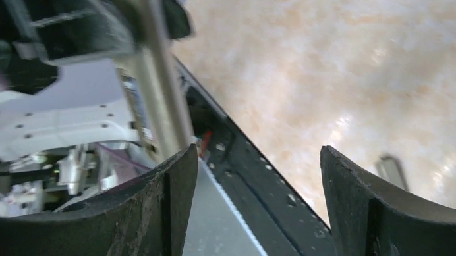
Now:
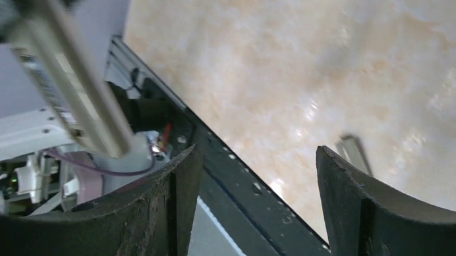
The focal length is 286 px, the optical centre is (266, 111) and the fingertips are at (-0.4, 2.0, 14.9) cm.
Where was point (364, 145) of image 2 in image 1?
[404, 167]
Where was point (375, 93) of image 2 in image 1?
[419, 117]
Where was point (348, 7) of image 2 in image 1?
[396, 34]
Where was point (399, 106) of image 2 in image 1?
[442, 132]
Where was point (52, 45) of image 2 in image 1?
[150, 69]
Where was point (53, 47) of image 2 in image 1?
[150, 70]
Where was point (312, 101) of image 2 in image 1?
[353, 120]
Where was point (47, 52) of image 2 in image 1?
[144, 74]
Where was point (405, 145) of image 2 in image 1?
[446, 171]
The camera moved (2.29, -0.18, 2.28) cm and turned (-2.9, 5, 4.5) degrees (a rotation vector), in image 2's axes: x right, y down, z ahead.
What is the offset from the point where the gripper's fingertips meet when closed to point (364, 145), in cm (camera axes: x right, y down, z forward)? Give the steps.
Match in image 1: (404, 167)
Lens distortion: small
Corrected for the turn = (404, 167) rotated by (2.9, -5, -4.5) degrees = (377, 141)
Shift in x = 377 - 364 = 13 px
Pixels from centre = 377 - 266 = 111 px
Depth = (focal length · move right - pixels from centre · move ahead) / shift = (286 · 2.29 - 111 · 2.28) / 13 = (654.94 - 253.08) / 13 = 401.86 / 13 = 30.9 cm
Right of the camera = (x - centre x) · depth / focal length = (364 - 266) · 30.9 / 286 = 10.6 cm
Down from the camera = (y - centre y) · depth / focal length = (145 - 111) · 30.9 / 286 = 3.7 cm
Offset = (right, down, depth) - fingertips = (10.6, 3.7, 30.9) - (-0.4, 2.0, 14.9) = (11.0, 1.7, 16.0) cm
Between the fingers? no
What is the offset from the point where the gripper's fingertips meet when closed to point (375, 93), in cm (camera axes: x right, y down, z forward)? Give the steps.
Match in image 1: (419, 117)
Lens distortion: small
Corrected for the turn = (419, 117) rotated by (2.9, -5, -4.5) degrees = (388, 92)
Shift in x = 388 - 375 = 13 px
Pixels from centre = 388 - 266 = 122 px
Depth = (focal length · move right - pixels from centre · move ahead) / shift = (286 · 2.29 - 122 · 2.28) / 13 = (654.94 - 278.16) / 13 = 376.78 / 13 = 29.0 cm
Right of the camera ≈ 11.2 cm
Down from the camera ≈ -1.9 cm
Offset = (right, down, depth) - fingertips = (11.2, -1.9, 29.0) - (-0.4, 2.0, 14.9) = (11.6, -3.9, 14.1) cm
Between the fingers? no
